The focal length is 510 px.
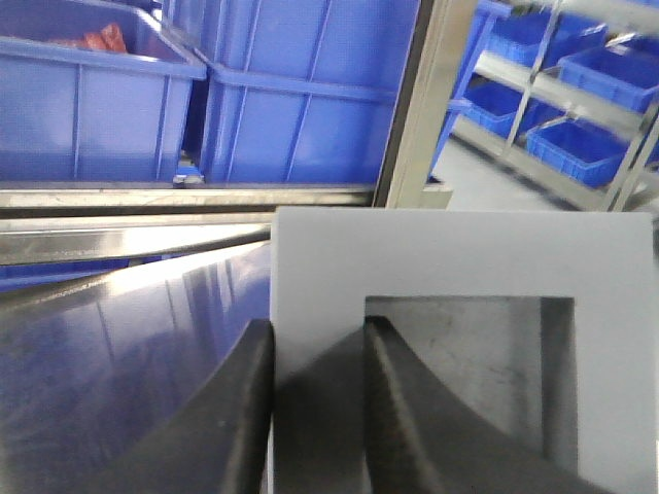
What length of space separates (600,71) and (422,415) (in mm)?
2994

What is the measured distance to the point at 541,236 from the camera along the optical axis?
118 millimetres

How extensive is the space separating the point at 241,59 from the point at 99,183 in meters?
0.238

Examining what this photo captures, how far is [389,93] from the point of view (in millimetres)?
777

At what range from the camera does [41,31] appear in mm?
839

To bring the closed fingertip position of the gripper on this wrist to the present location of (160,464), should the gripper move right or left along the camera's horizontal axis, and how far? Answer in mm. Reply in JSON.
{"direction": "left", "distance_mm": 20}

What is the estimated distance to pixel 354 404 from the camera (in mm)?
111

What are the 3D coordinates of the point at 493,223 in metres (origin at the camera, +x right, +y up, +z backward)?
(0.040, 0.000, -0.118)

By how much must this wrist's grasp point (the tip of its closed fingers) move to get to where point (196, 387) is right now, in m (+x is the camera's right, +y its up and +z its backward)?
(-0.116, -0.122, -0.360)

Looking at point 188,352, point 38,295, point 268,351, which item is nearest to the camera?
point 268,351

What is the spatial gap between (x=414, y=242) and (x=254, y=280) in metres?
0.524

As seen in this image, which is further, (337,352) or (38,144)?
(38,144)

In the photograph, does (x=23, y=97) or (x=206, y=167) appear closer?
(x=23, y=97)

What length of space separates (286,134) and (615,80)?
7.240 feet

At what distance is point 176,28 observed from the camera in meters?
0.811

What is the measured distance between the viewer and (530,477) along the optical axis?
63mm

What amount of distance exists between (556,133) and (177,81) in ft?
8.723

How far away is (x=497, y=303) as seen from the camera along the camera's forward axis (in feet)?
0.419

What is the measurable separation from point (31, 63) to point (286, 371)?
0.561 m

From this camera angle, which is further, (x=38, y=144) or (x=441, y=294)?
(x=38, y=144)

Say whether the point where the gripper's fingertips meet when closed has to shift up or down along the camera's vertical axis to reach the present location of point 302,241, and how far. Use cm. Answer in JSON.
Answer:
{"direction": "up", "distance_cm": 2.7}

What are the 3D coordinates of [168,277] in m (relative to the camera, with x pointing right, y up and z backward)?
(-0.181, -0.062, -0.610)

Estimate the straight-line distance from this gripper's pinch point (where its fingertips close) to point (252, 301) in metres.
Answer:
0.481

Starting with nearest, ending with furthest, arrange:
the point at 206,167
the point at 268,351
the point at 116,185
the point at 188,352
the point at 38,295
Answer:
the point at 268,351, the point at 188,352, the point at 38,295, the point at 116,185, the point at 206,167

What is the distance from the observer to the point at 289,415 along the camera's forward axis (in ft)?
0.366

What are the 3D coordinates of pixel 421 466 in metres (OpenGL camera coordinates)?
(0.014, -0.033, -0.071)

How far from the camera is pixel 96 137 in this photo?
2.044 ft
